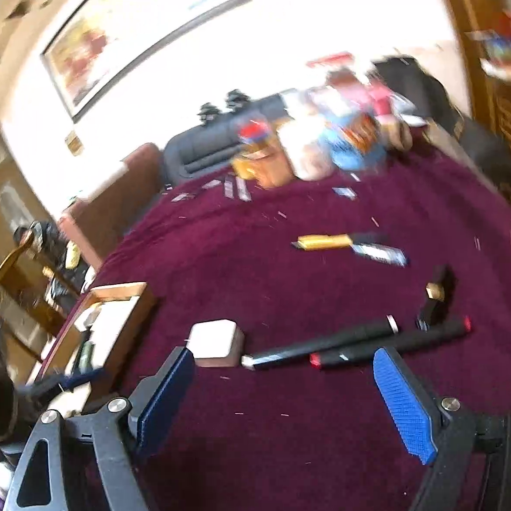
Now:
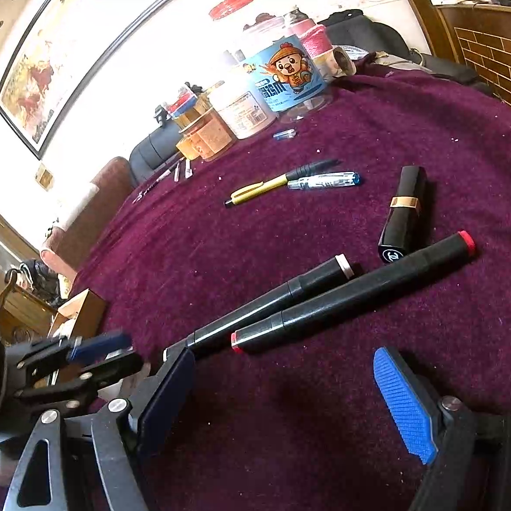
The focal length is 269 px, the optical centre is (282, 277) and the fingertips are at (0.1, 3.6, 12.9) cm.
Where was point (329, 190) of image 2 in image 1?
[383, 263]
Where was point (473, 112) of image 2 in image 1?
[494, 226]
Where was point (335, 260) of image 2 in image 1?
[386, 319]
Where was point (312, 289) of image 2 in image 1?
[371, 336]
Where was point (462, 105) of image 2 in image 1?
[488, 216]
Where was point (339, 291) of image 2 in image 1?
[386, 340]
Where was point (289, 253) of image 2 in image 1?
[350, 303]
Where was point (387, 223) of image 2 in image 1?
[422, 301]
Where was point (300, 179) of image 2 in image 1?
[361, 245]
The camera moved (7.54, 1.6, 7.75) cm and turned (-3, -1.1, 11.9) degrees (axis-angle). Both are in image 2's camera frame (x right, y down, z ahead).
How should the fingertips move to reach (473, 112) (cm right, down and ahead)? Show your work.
In image 1: (494, 226)
Lens distortion: too large to triangulate
Depth by eye ≈ 14.6 cm
Right of the camera ≈ 15.6 cm
Down from the camera ≈ -13.5 cm
From the fingertips = (right, down, depth) - fingertips = (15.6, -13.5, 14.6) - (0.1, 3.6, 12.9) = (15.5, -17.1, 1.7) cm
Between the fingers? no
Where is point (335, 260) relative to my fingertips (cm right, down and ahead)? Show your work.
In image 1: (386, 319)
Lens distortion: too large to triangulate
Depth by eye ≈ 15.0 cm
Right of the camera = (x - centre x) · depth / focal length = (335 - 282) · 15.0 / 269 = 3.0 cm
Down from the camera = (y - centre y) · depth / focal length = (260 - 277) · 15.0 / 269 = -0.9 cm
From the fingertips = (right, down, depth) - fingertips = (3.0, -0.9, 15.0) - (0.1, 3.6, 12.9) = (2.9, -4.5, 2.1) cm
Between the fingers? no
